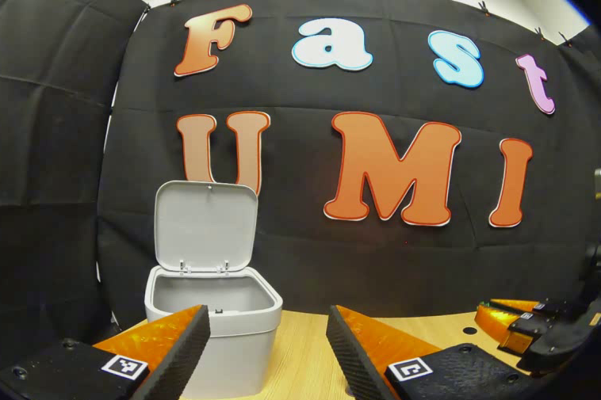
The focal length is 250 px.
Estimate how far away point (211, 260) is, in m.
0.521
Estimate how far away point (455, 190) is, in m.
0.598
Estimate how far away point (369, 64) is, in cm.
64.6
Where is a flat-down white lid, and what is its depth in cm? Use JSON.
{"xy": [206, 210], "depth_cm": 49.7}
